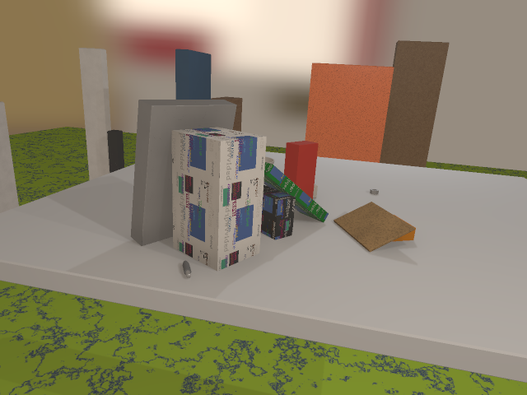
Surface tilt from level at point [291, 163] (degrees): 90
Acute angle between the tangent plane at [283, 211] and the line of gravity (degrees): 0
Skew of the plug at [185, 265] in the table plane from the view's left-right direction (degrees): 72
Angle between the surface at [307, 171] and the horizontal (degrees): 90
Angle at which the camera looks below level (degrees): 17
